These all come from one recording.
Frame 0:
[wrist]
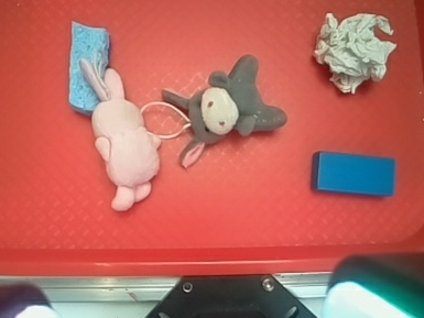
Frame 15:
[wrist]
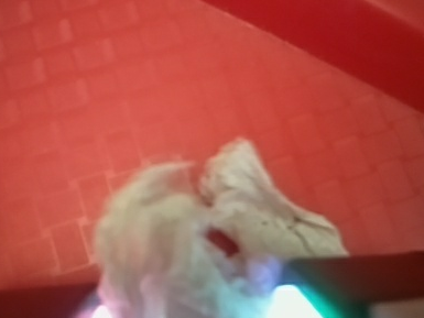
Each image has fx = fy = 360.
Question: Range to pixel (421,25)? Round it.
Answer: 3 inches.

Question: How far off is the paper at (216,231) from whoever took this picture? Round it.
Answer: 3 inches.

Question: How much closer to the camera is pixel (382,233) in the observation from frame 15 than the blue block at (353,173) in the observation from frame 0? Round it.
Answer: 8 inches.

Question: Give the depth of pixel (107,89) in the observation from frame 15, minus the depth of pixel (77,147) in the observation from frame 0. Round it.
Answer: -8 inches.

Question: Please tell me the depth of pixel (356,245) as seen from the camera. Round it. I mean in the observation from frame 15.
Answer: 3 inches.

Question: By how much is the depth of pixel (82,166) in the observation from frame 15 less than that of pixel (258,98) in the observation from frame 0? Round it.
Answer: 7 inches.

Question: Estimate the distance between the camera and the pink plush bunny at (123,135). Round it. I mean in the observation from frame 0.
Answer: 10 inches.

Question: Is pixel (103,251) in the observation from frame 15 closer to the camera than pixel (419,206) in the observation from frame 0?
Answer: Yes.

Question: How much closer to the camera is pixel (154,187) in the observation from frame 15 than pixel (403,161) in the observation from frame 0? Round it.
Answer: 9 inches.

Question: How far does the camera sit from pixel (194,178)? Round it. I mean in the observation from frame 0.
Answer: 11 inches.

